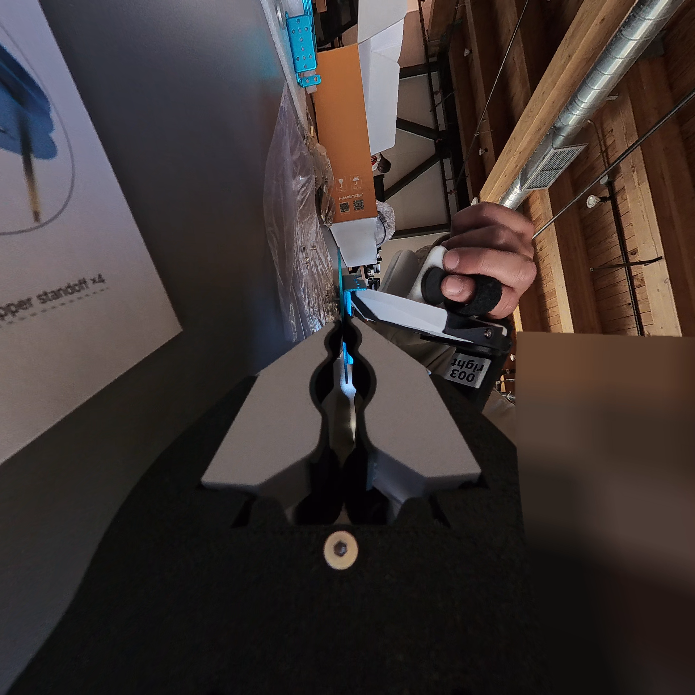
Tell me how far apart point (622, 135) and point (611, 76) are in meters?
0.532

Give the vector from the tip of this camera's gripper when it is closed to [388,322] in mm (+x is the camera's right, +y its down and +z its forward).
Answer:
(28, -3, 51)

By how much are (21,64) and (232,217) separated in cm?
8.7

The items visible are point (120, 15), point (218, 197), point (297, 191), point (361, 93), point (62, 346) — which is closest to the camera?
point (62, 346)

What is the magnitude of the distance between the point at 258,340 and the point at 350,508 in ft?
0.590

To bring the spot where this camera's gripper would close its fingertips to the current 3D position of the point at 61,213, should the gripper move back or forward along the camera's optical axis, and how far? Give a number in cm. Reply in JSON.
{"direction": "back", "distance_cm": 9.0}

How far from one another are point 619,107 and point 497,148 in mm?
2513

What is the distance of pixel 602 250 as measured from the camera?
3.283m

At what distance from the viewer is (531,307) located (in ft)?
15.182

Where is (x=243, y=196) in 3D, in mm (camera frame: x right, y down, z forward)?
(-58, -84, 161)

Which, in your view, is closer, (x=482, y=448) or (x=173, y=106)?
(x=482, y=448)

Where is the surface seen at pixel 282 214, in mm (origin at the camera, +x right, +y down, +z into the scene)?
(-48, -100, 218)

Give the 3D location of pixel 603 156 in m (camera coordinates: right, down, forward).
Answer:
(2.722, -2.033, 3.104)

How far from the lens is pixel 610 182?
2.992 m

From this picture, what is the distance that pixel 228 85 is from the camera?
0.157 meters

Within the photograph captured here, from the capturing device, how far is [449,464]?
0.068m

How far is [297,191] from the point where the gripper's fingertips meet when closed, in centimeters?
16.4

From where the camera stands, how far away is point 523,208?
472.6 centimetres

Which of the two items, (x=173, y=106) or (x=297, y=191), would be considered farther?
(x=297, y=191)

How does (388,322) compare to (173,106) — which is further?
(388,322)

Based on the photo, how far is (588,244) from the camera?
11.467 feet

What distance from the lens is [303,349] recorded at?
0.355ft

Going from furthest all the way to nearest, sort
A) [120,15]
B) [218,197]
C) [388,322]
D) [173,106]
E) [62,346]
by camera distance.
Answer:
[388,322], [218,197], [173,106], [120,15], [62,346]

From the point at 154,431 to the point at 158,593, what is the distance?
1.88 inches

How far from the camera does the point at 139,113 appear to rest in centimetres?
8.9

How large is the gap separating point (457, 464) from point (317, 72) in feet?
2.158

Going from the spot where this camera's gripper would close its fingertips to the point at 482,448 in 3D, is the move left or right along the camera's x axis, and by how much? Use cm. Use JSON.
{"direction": "right", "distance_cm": 3.3}
